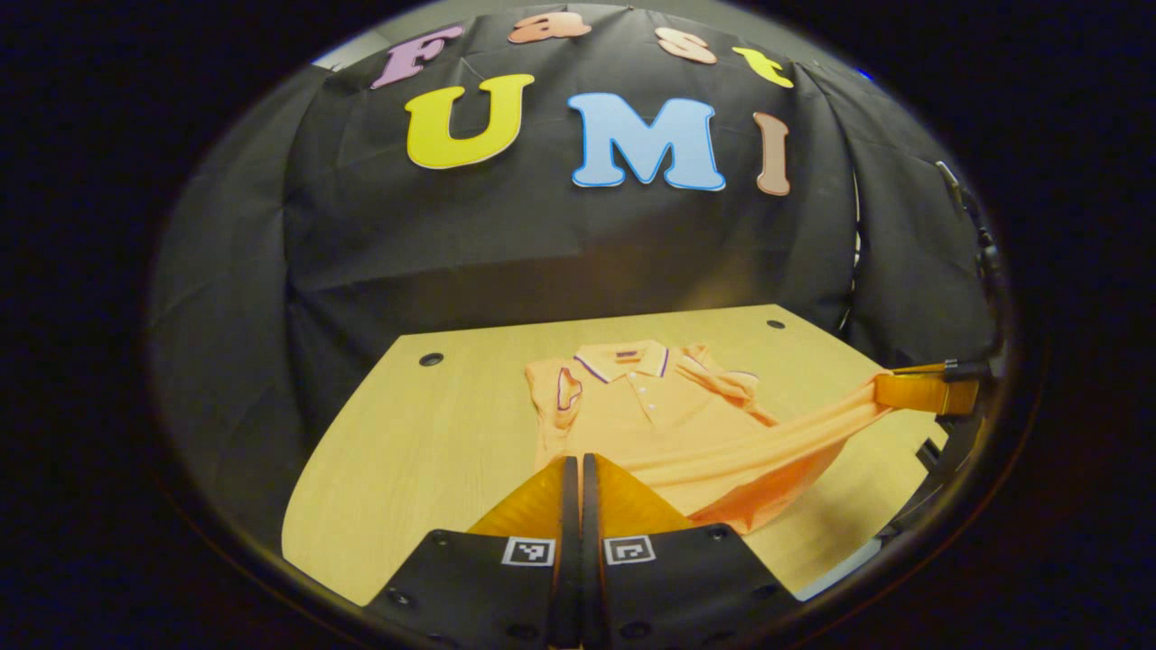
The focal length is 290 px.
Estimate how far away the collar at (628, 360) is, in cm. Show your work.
Physical size ≈ 16.5 cm
Edge pixels: (583, 365), (669, 357)
Size in pixels = sqrt((669 - 583)^2 + (365 - 357)^2) = 86 px
Distance = focal length * physical size / size in pixels = 290 * 16.5 / 86 = 55.6 cm
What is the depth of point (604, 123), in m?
0.510
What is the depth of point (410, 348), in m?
0.628
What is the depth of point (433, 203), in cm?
57.5
